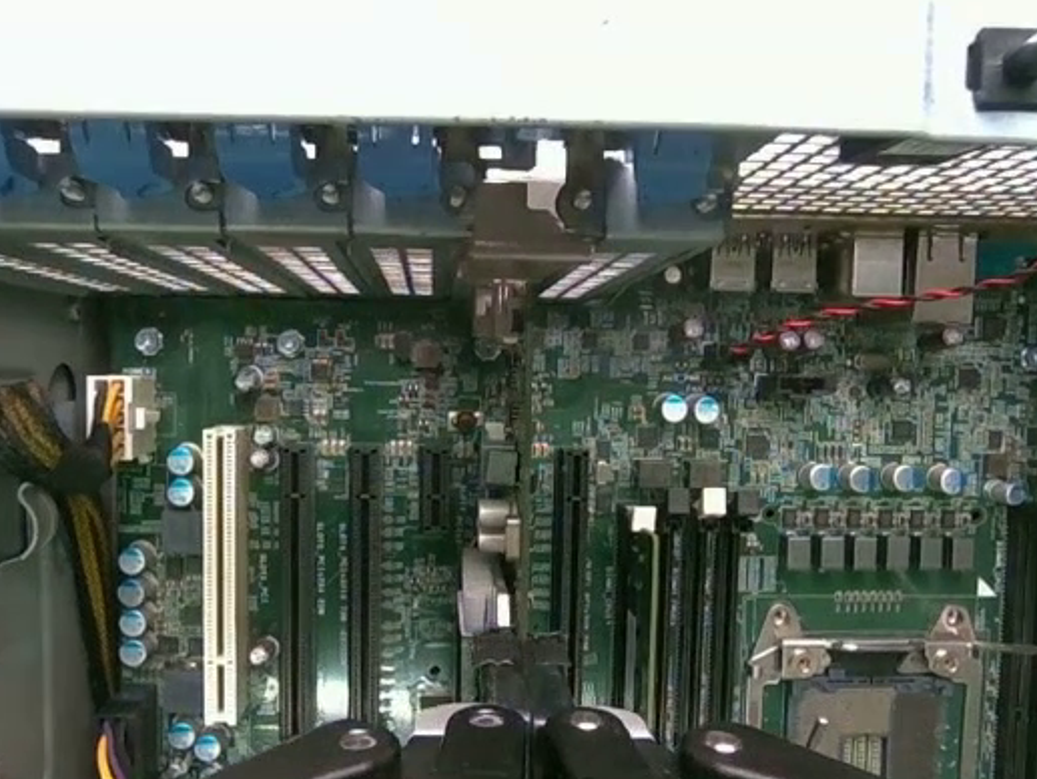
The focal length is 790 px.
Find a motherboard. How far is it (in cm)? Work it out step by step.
Position in the image: (757, 533)
Endpoints: (116, 511), (1015, 540)
Span in pixels = sqrt((1015 - 116)^2 + (540 - 511)^2) = 899 px
True span ≈ 27.6 cm
Depth = focal length * true span / span in pixels = 790 * 27.6 / 899 = 24.3 cm
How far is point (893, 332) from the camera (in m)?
0.24
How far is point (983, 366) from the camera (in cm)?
24.2
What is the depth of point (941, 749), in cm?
24.6
